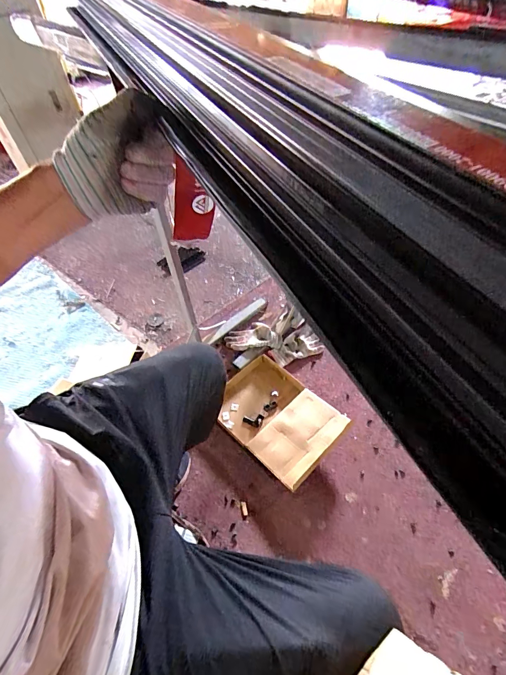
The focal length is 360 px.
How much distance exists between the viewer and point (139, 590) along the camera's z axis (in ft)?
1.250

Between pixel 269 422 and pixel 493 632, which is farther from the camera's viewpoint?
pixel 269 422

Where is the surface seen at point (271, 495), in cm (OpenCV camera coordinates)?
(4.8, 41.4, 95.6)

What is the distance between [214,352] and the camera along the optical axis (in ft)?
2.375

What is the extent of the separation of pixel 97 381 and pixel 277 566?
371 millimetres

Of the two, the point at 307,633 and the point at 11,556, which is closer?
the point at 11,556

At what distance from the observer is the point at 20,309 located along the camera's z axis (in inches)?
59.28

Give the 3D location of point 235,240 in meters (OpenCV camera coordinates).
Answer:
(-0.081, -0.459, 1.727)

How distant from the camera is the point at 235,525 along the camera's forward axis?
0.910 meters

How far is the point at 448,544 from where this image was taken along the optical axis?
845 mm

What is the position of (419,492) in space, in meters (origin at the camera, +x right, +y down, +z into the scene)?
(0.418, 0.389, 0.917)

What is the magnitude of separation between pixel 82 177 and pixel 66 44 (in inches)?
22.24

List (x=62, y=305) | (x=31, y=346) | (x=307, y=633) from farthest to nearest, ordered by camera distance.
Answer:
(x=62, y=305), (x=31, y=346), (x=307, y=633)

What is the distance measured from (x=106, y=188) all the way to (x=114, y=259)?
141.6cm

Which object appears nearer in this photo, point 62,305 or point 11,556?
point 11,556

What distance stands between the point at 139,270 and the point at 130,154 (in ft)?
4.212

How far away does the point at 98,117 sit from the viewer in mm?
345

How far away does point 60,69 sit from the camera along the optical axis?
1.664 metres

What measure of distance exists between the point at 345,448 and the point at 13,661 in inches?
34.56

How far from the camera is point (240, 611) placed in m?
0.400

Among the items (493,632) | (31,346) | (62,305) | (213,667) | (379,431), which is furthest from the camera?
(62,305)

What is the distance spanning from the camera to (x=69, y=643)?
0.294 meters

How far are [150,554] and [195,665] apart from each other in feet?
0.363
